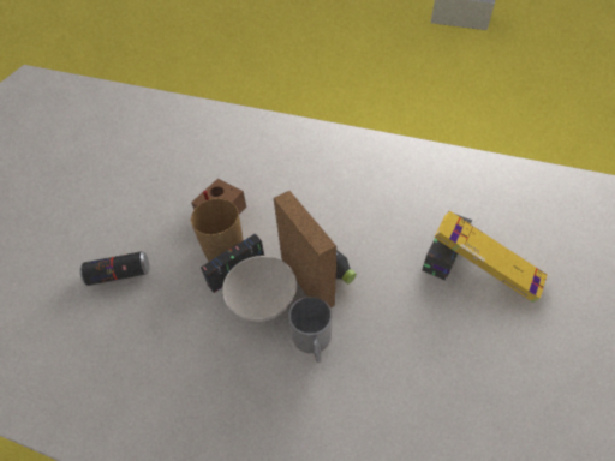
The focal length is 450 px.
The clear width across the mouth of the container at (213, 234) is 9.8 centimetres.
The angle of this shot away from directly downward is 39 degrees.
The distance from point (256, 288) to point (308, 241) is 24.1 centimetres.
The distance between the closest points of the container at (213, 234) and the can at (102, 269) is 12.3 centimetres.
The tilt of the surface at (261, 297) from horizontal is 0 degrees.
